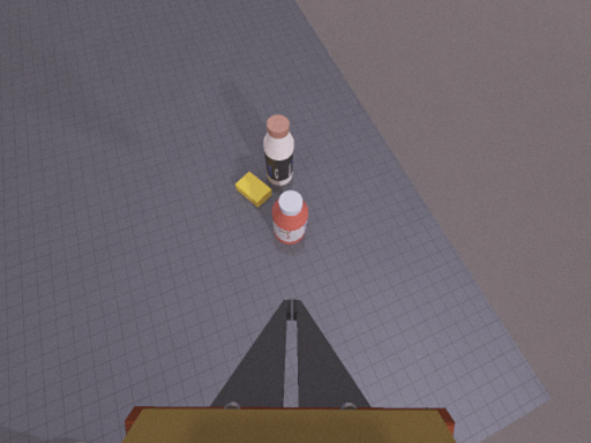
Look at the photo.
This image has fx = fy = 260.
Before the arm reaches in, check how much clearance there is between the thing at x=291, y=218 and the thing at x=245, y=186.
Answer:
1.6 inches
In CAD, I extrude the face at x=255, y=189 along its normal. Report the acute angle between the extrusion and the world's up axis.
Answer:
1°
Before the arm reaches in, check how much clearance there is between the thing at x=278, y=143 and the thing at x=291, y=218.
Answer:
2.3 inches
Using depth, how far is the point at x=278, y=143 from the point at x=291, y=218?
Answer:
4.3 inches
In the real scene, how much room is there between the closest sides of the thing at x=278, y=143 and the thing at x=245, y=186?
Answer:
0.7 inches
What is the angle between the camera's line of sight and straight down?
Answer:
22°
